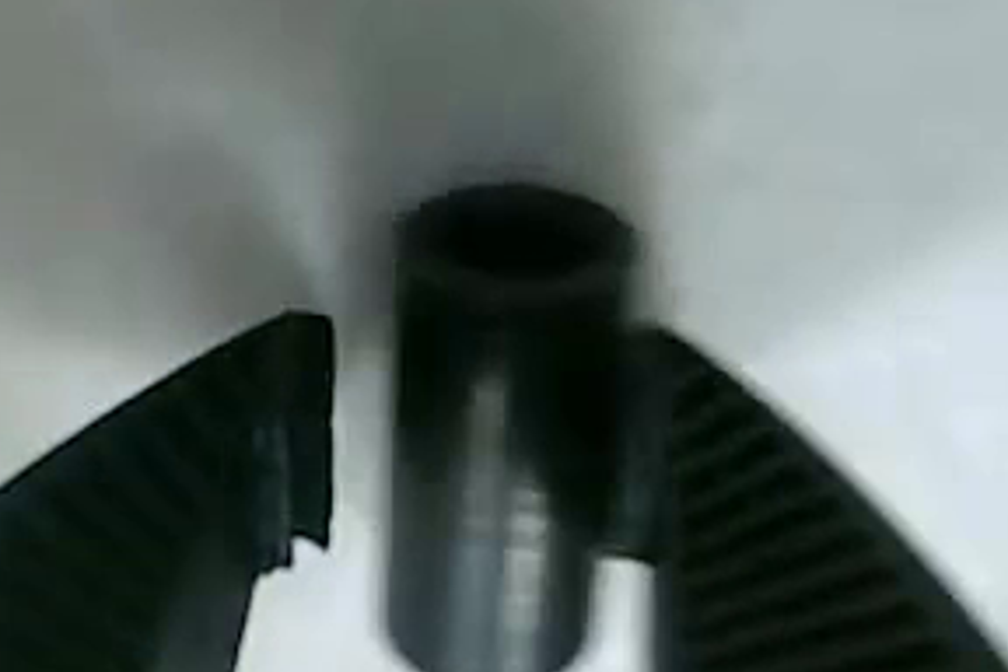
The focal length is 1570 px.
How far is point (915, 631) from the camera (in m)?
0.093
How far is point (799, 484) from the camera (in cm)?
10.6
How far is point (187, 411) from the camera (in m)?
0.113
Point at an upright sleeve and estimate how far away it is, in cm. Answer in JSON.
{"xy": [505, 467], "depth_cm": 11.4}
